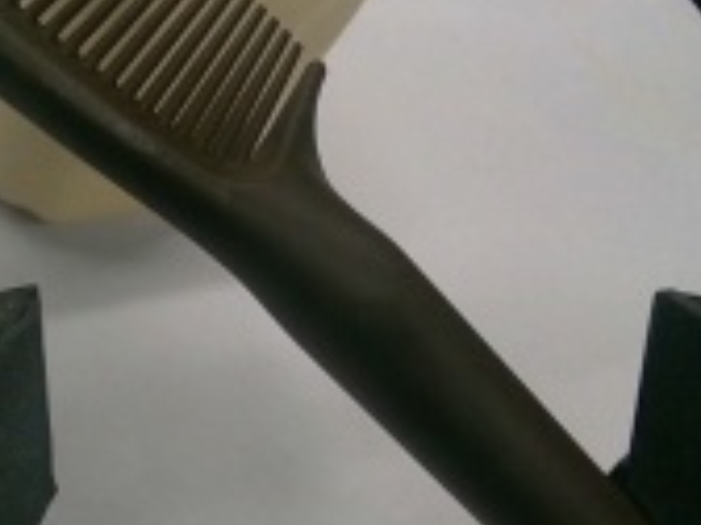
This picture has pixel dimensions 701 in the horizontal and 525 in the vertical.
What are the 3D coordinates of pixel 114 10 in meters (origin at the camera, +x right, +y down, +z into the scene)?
(-0.028, -0.030, 0.108)

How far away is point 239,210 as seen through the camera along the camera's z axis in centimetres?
11.1

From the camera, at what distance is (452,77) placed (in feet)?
1.329

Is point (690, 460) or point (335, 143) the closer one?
point (690, 460)

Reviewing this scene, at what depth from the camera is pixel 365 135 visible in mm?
350

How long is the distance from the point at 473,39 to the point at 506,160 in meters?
0.072

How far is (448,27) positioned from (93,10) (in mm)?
338

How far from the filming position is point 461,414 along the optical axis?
12.2 centimetres

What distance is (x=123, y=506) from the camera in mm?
216

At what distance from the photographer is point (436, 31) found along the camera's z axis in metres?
0.418

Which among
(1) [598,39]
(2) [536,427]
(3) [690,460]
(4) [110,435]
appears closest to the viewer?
(3) [690,460]

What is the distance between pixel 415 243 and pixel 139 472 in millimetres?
145

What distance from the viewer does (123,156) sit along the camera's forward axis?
105 millimetres

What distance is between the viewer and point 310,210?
0.380 feet

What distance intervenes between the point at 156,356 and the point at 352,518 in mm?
71

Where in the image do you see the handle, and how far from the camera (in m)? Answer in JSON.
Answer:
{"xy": [411, 339], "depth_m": 0.118}

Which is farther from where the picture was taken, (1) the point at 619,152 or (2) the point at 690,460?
(1) the point at 619,152

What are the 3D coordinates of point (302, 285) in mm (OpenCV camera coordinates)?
(-6, 3, 114)
